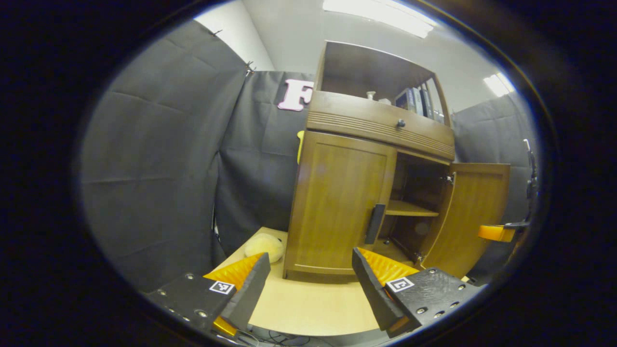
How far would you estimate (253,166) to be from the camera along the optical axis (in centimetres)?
96.1

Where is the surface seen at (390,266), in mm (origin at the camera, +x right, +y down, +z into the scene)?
(71, 89, 97)

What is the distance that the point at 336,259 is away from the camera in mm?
444

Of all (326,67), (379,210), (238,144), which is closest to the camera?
(379,210)

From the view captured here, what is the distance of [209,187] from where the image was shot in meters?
0.83

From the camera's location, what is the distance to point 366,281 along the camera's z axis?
9.1 centimetres

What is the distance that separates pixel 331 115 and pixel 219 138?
80.3 cm

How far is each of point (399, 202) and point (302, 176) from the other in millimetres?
533

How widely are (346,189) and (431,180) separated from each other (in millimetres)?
458

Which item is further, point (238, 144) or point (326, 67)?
point (238, 144)

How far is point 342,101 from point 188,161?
82.9 cm

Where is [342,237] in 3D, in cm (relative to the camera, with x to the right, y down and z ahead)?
(10.9, 21.9, 43.8)

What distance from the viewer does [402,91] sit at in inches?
24.59

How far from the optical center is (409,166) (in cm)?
75.4

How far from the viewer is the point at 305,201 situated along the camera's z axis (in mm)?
436

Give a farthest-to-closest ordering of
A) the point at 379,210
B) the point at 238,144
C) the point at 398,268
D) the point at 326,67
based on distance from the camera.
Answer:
the point at 238,144 → the point at 326,67 → the point at 379,210 → the point at 398,268

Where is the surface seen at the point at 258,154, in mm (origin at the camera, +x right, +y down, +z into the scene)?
(-324, -157, 965)

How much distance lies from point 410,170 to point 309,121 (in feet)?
2.21

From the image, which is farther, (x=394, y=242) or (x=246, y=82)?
(x=246, y=82)

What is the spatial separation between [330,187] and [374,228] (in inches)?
7.91

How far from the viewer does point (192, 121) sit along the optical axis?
25.34 inches

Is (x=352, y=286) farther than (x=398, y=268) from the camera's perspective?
Yes

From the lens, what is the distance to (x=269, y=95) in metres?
0.98
